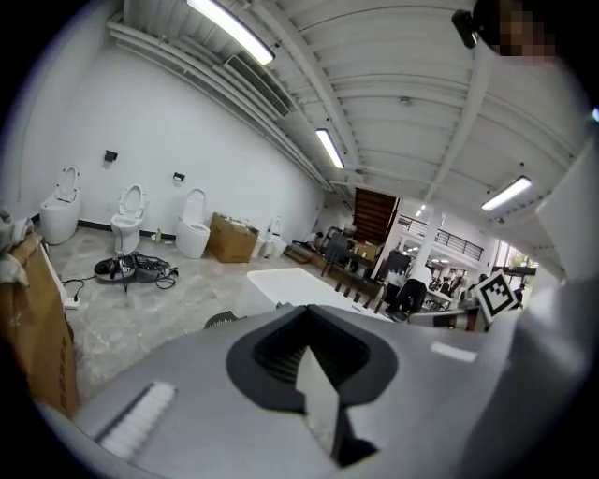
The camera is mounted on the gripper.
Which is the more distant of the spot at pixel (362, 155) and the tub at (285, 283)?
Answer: The spot at pixel (362, 155).
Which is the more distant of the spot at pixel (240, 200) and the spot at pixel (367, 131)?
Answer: The spot at pixel (240, 200).
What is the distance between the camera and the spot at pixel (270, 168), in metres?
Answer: About 2.97 m.
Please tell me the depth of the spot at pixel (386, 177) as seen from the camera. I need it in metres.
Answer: About 3.00 m.
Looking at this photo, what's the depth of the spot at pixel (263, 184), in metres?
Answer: About 3.01 m.
